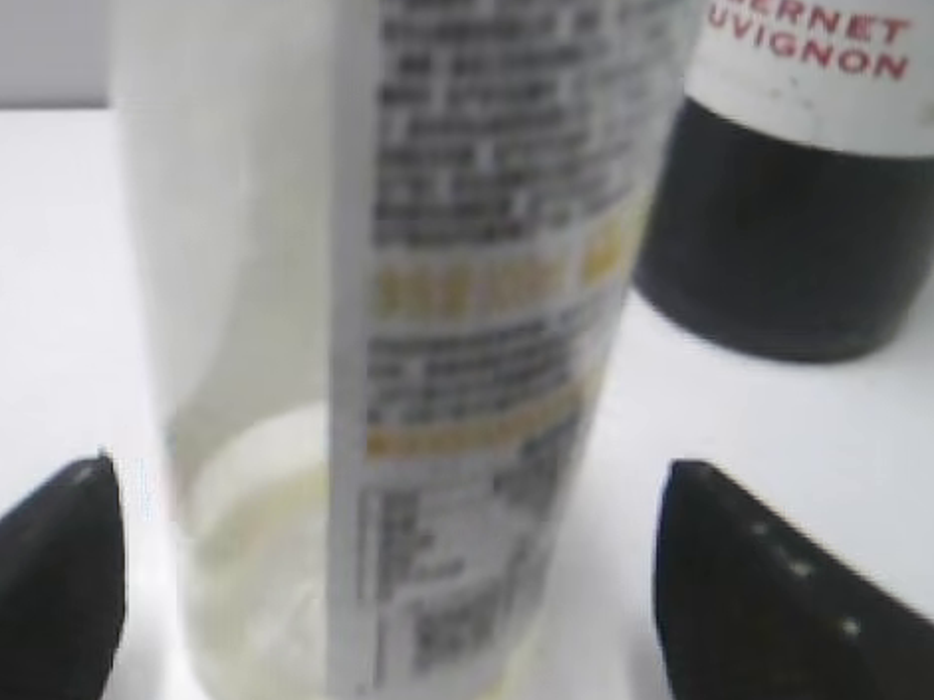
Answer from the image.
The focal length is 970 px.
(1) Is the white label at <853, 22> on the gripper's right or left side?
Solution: right
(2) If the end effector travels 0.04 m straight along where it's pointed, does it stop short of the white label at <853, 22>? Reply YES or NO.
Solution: YES
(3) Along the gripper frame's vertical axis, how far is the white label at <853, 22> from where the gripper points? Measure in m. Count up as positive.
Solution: 0.055
